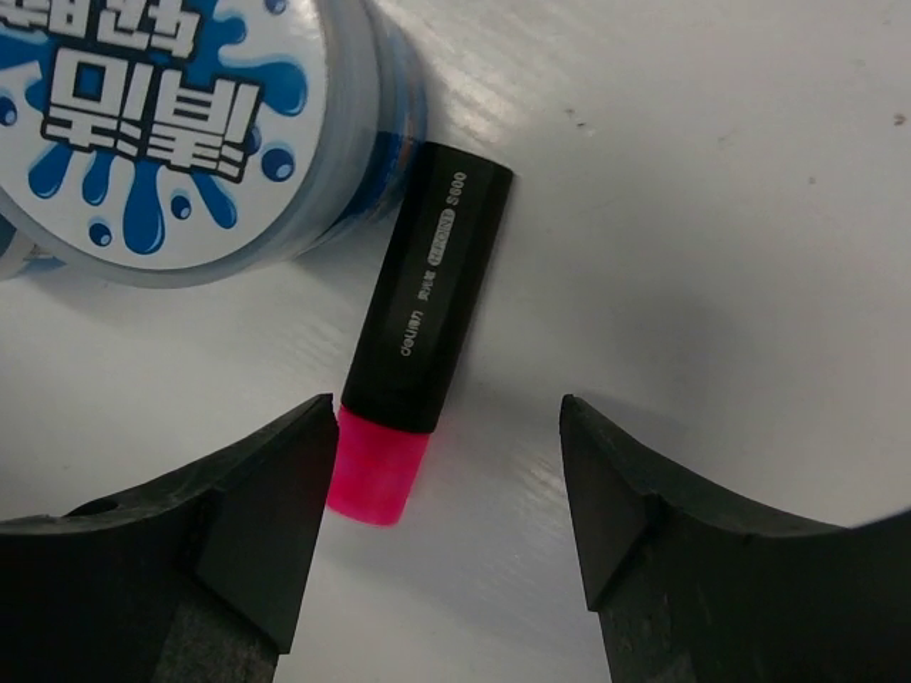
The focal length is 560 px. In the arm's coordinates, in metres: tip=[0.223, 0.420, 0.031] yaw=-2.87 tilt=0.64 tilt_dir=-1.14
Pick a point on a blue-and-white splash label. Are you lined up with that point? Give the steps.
Blue-and-white splash label: pixel (162, 120)
Going straight down, the gripper lands at: (447, 404)
Offset right in the picture ≈ -0.033 m
Offset up in the picture ≈ 0.065 m
Picture right, in the arm's axes = (cos(yaw), sin(yaw)) = (cos(-2.87), sin(-2.87)) = (-0.963, -0.268)
Picture up, in the arm's axes = (-sin(yaw), cos(yaw)) = (0.268, -0.963)
Move = offset right × picture right + offset up × picture up = -0.033 × (-0.963, -0.268) + 0.065 × (0.268, -0.963) = (0.049, -0.054) m
Goal = tip + move = (0.223, 0.420) + (0.049, -0.054) = (0.272, 0.366) m
Distance to move = √(0.049² + (-0.054)²) = 0.073 m
Lined up (within 0.02 m)? 0.073 ≥ 0.02, so no
